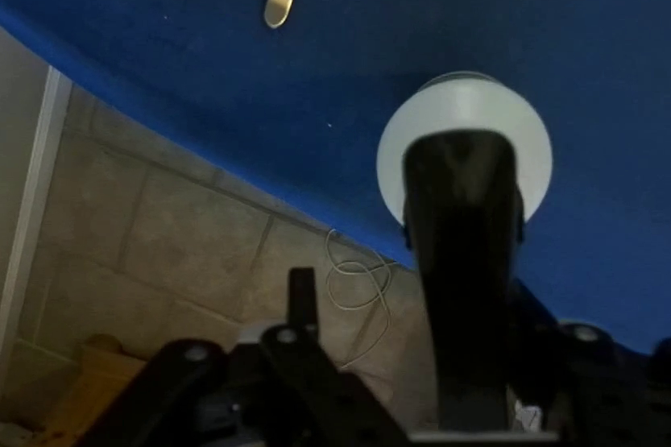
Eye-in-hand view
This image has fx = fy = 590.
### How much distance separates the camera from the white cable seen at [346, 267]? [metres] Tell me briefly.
Roughly 1.366 m from the viewpoint.

